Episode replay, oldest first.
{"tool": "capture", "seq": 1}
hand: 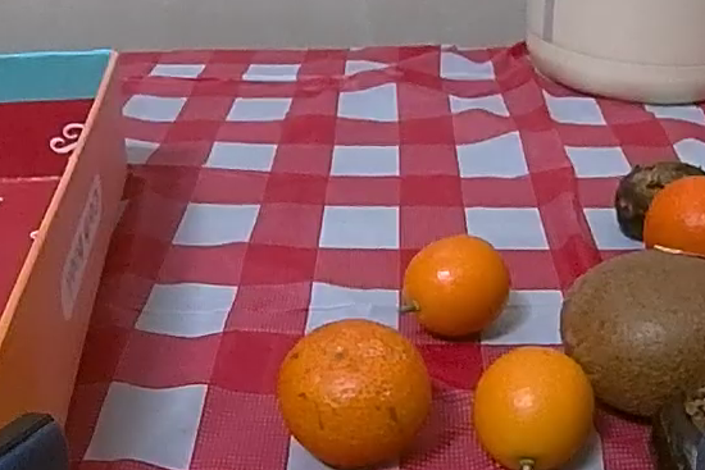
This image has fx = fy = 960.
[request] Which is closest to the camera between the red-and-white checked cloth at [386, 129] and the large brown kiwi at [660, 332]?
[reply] the large brown kiwi
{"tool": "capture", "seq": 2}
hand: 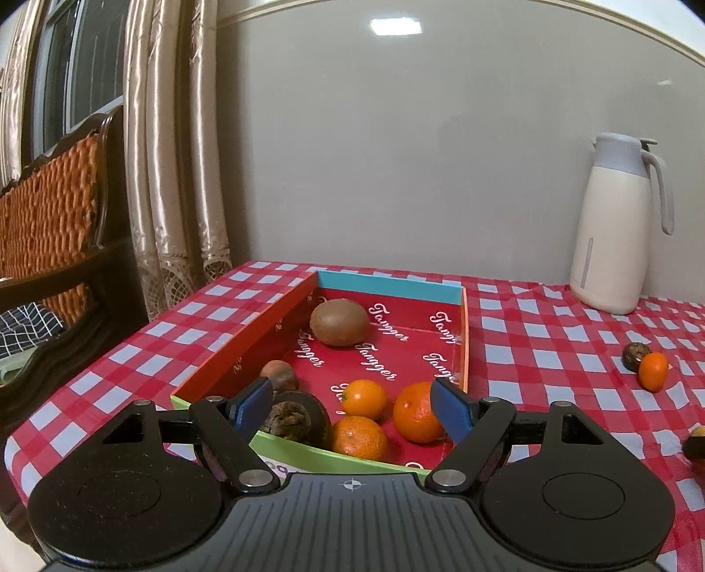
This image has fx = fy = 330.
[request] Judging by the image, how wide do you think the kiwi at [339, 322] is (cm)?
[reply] approximately 5.9 centimeters
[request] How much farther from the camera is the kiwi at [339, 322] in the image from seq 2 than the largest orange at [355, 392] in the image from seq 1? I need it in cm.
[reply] 7.9 centimeters
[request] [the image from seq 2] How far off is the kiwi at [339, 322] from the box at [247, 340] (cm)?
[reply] approximately 9.4 centimeters
